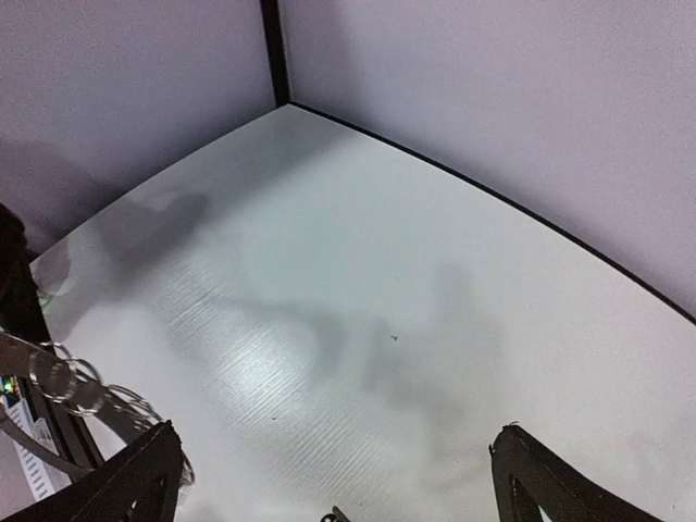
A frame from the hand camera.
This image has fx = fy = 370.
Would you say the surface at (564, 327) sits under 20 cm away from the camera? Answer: no
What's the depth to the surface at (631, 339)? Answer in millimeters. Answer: roughly 406 mm
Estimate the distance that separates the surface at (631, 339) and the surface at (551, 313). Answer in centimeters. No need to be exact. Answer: roughly 14 cm
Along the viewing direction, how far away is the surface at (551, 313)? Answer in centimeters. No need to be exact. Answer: roughly 45 cm
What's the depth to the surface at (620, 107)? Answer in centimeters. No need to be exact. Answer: roughly 38 cm
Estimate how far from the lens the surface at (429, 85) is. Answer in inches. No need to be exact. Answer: roughly 24 in
